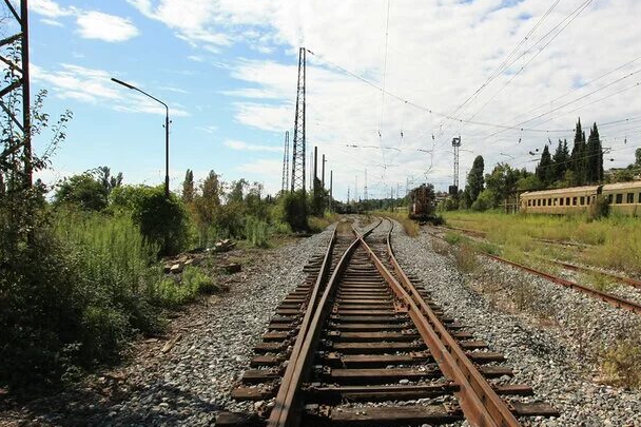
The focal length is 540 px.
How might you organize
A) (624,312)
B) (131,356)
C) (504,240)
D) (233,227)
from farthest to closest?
(233,227) > (504,240) > (624,312) > (131,356)

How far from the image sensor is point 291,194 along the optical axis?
30.9 metres

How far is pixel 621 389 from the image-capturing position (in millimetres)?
4407

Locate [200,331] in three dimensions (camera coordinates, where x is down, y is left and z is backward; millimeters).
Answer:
(1502, 1472, -7079)

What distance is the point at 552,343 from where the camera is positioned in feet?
20.0

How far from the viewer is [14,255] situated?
5.88 meters

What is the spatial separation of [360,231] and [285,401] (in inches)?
958

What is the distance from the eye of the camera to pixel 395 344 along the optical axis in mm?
5822

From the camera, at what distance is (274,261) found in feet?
51.1

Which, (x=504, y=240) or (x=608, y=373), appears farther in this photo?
(x=504, y=240)

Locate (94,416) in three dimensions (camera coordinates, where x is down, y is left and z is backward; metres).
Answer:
(1.52, 1.65, -4.28)

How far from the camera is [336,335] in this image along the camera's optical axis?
20.1 ft

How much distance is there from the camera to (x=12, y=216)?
19.8 ft

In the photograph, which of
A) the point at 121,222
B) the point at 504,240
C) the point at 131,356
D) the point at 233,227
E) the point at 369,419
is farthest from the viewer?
the point at 233,227

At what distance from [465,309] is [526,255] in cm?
762

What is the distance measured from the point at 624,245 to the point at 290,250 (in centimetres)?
1073

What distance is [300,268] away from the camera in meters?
13.1

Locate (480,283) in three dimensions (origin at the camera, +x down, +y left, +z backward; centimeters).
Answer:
(142, -326, -1054)

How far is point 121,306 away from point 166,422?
345 centimetres

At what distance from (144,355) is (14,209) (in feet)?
6.59

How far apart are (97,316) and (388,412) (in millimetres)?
3714

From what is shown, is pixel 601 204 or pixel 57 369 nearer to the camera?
pixel 57 369
